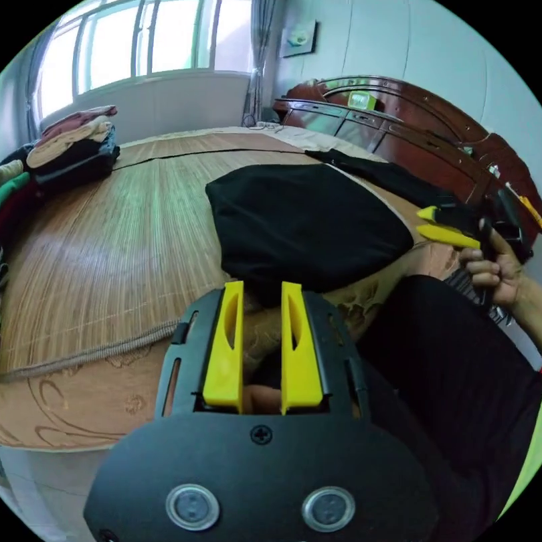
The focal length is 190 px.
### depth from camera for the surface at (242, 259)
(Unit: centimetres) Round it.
Looks like 23 cm.

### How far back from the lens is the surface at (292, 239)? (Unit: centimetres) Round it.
It's about 26 cm away.

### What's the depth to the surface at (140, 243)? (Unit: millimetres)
The surface at (140, 243) sits about 269 mm away.

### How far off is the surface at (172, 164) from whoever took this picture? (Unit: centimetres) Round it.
The camera is 59 cm from the surface at (172, 164).

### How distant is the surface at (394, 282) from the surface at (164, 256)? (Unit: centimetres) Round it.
approx 42 cm

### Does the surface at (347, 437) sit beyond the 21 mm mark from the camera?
yes

